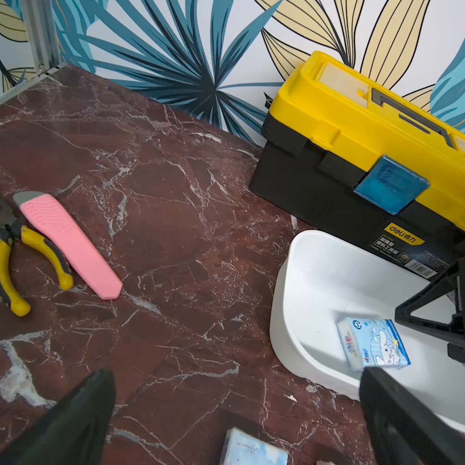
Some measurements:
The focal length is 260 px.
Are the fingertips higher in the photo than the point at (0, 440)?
yep
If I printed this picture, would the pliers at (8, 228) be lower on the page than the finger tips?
nope
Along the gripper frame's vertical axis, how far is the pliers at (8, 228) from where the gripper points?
down: 0.031 m
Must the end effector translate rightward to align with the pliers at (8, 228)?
nope
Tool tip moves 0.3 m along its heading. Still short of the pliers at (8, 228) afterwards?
nope
